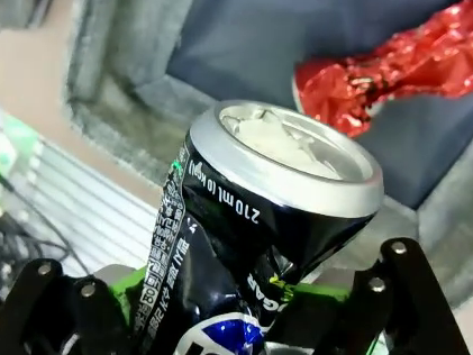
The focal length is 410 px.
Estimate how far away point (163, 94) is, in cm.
28.8
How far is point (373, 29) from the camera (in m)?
0.228
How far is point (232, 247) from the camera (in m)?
0.092
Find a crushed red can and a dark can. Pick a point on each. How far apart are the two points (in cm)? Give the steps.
Crushed red can: at (456, 53), depth ≈ 18.1 cm
Dark can: at (269, 190), depth ≈ 8.8 cm
Gap across the image ≈ 12.6 cm
Depth gap = 18.1 - 8.8 = 9.3 cm
Total distance = √(gap across the image² + depth gap²) = √(12.6² + 9.3²) = 15.7 cm
